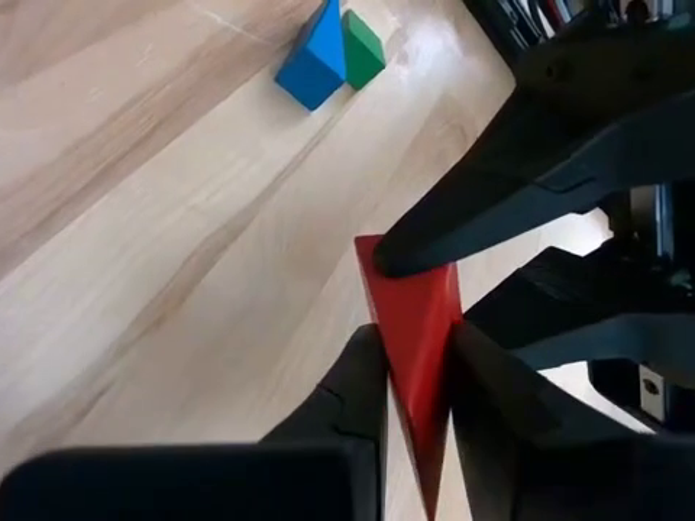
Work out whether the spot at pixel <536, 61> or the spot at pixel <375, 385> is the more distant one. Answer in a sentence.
The spot at pixel <536, 61> is further.
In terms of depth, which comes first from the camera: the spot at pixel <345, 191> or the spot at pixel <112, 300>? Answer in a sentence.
The spot at pixel <112, 300> is nearer.
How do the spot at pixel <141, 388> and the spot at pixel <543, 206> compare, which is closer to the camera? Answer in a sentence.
The spot at pixel <543, 206> is closer to the camera.
